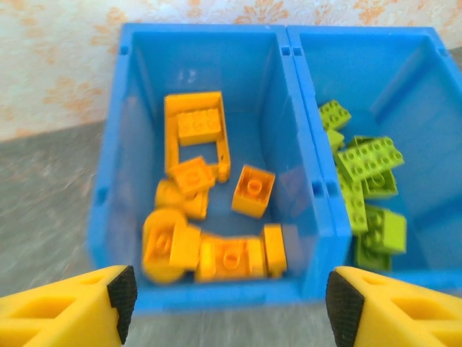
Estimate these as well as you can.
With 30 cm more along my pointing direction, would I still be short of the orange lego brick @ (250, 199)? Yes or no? no
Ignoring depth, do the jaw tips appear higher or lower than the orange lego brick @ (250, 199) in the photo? The jaw tips are lower in the photo.
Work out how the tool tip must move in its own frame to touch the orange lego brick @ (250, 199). Move the gripper 1.8 cm right, 6.5 cm down and 16.0 cm forward.
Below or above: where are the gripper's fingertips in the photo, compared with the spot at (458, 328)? In the photo, the gripper's fingertips are above the spot at (458, 328).
